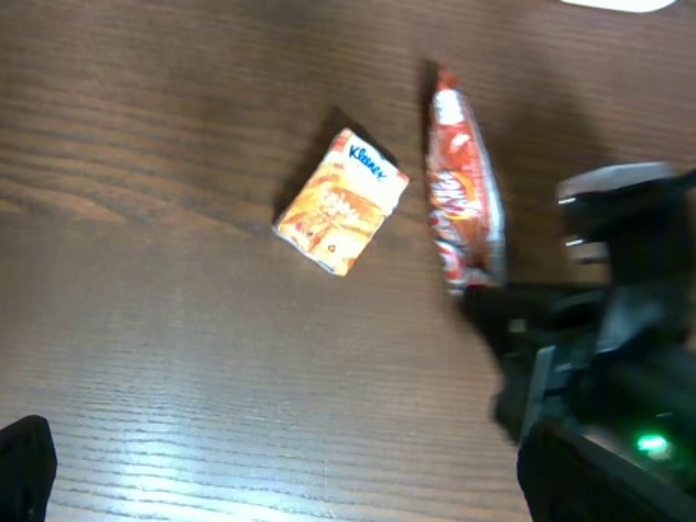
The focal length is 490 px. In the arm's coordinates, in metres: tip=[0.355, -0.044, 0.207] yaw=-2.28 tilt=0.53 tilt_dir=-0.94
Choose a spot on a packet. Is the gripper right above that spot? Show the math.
Packet: at (338, 211)
Where the gripper would land: (236, 345)
Offset right in the image ≈ 0.057 m
Offset up in the image ≈ 0.081 m
Image right, in the arm's axes = (cos(yaw), sin(yaw)) = (cos(-2.28), sin(-2.28)) = (-0.651, -0.759)
Image up, in the arm's axes = (-sin(yaw), cos(yaw)) = (0.759, -0.651)
Move = offset right × image right + offset up × image up = 0.057 × (-0.651, -0.759) + 0.081 × (0.759, -0.651) = (0.024, -0.096) m
Goal = tip + move = (0.355, -0.044) + (0.024, -0.096) = (0.379, -0.140) m
Distance to move = √(0.024² + (-0.096)²) = 0.099 m
Lined up (within 0.02 m)? 0.099 ≥ 0.02, so no
